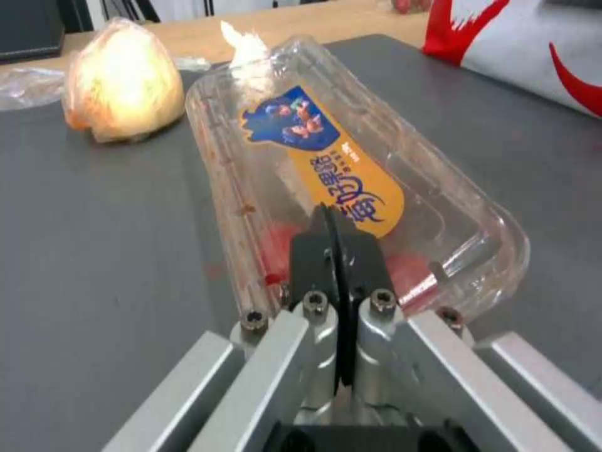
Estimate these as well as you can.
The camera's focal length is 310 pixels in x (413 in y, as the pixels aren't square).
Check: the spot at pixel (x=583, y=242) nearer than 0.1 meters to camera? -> No
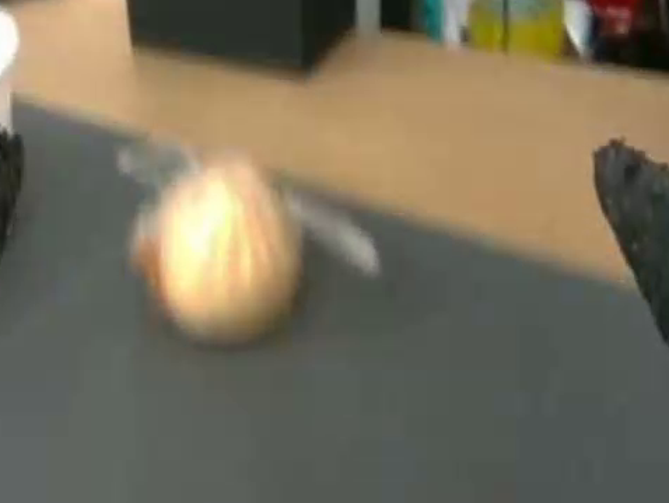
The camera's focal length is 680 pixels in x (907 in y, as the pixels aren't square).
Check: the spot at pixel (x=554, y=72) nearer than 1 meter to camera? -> Yes
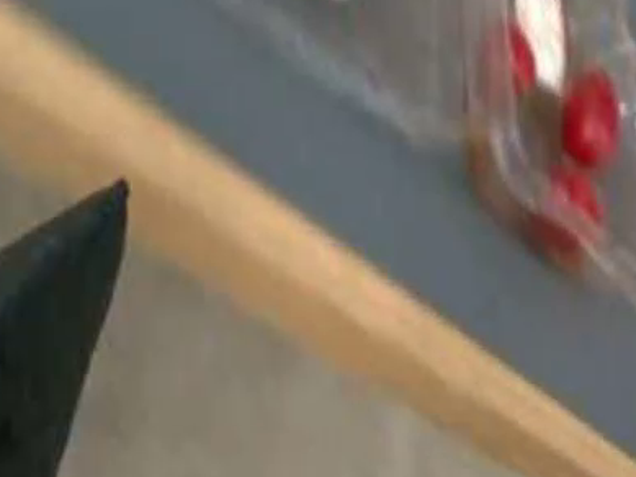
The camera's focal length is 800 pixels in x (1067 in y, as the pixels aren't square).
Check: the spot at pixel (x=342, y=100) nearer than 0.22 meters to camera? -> No
